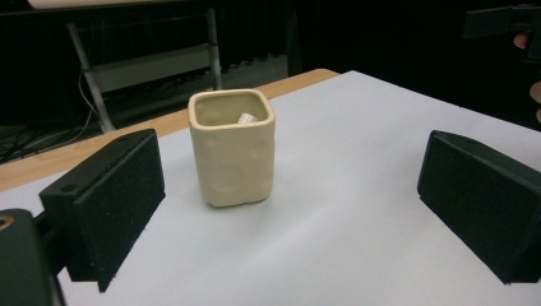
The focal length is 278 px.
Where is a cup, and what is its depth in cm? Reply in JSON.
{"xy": [232, 156], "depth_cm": 27.1}
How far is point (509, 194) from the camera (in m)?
0.064
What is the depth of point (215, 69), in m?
1.893
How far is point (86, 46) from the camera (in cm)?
172.4
